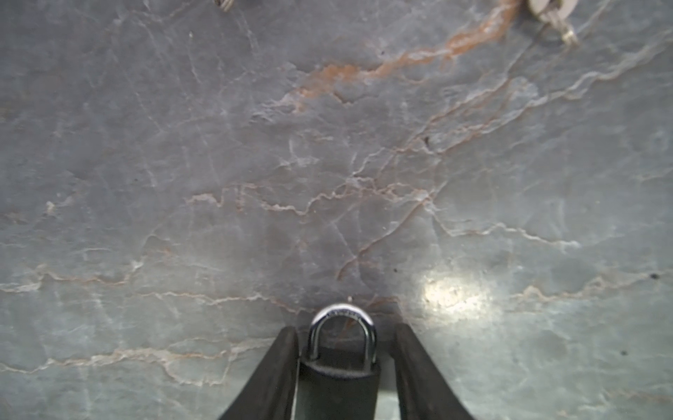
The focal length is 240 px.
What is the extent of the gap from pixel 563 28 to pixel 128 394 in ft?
0.741

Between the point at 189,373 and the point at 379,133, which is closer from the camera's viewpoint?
the point at 379,133

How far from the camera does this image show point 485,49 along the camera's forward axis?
8.1 cm

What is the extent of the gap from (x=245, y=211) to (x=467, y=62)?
97mm

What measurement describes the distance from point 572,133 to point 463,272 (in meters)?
0.059

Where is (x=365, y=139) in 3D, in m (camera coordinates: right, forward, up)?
(0.009, 0.088, 0.023)

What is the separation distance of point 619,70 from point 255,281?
0.490ft

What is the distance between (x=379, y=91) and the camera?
0.280 ft

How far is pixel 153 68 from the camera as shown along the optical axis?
0.296ft

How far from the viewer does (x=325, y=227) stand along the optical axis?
94 mm

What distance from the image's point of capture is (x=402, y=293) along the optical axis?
3.74 inches

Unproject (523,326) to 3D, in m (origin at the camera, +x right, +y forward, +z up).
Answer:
(0.072, 0.093, -0.044)

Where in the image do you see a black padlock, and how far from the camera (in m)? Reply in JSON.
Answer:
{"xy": [337, 385], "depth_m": 0.089}

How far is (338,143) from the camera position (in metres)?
0.089

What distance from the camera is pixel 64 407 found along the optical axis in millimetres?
116

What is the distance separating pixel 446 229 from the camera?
0.090m
